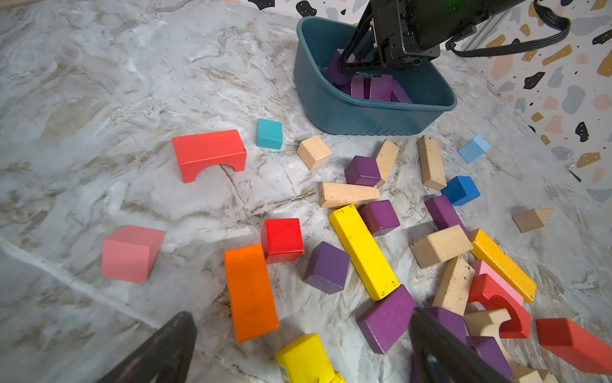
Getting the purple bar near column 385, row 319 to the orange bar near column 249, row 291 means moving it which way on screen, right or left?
Left.
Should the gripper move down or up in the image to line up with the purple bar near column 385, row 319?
Down.
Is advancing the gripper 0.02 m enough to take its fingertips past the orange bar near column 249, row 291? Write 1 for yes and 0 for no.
0
